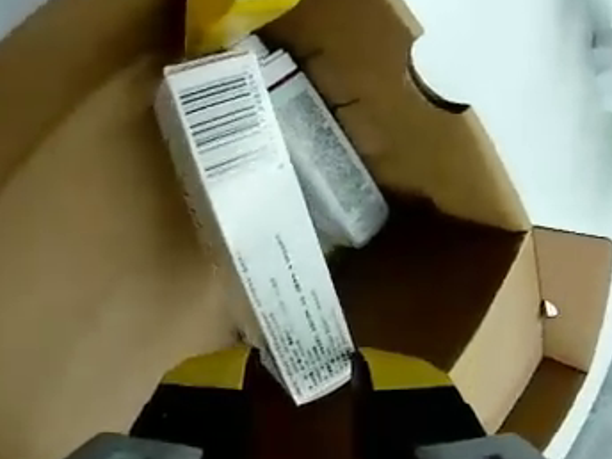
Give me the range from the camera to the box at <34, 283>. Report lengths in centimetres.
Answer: Estimated at 12.7 centimetres.
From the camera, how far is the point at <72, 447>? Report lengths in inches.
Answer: 5.5 inches from the camera.
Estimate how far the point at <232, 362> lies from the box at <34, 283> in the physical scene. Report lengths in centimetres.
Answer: Somewhere around 9.9 centimetres.
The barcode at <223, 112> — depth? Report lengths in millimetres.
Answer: Depth: 97 millimetres.
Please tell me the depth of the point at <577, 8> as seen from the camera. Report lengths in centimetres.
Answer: 36.4 centimetres from the camera.
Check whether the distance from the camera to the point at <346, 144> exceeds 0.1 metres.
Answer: yep
